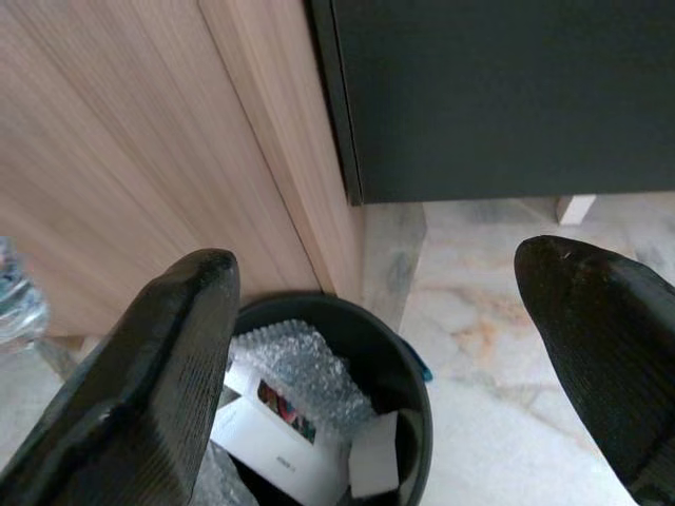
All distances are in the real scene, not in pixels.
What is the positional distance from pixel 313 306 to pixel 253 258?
0.319 ft

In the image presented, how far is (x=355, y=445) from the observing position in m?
0.563

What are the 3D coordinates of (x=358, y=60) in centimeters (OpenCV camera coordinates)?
(2.4, -19.8, 46.3)

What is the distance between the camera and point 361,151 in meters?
0.611

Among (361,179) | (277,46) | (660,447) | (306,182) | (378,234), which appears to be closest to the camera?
(660,447)

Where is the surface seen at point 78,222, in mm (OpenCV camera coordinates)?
(-295, -24, 490)

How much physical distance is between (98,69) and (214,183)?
0.460 ft

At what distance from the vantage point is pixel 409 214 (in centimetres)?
86.9

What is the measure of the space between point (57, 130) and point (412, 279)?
62.3cm

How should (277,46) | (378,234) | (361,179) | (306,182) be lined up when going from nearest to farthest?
(277,46)
(306,182)
(361,179)
(378,234)

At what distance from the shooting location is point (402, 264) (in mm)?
832

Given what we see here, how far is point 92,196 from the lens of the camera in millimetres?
437

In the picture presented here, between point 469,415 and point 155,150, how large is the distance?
608mm

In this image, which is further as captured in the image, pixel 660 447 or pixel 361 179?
pixel 361 179

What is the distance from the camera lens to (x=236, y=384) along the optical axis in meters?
0.522

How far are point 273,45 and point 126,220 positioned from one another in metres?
0.273

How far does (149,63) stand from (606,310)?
0.291m

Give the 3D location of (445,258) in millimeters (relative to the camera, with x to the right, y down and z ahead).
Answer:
(210, 29, 820)

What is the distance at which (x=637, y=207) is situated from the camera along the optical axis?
806 mm

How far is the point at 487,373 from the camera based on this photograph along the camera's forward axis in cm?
71.2

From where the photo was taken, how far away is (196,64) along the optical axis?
0.272 m

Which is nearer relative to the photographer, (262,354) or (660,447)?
(660,447)

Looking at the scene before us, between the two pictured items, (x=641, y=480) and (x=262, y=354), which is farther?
(x=262, y=354)
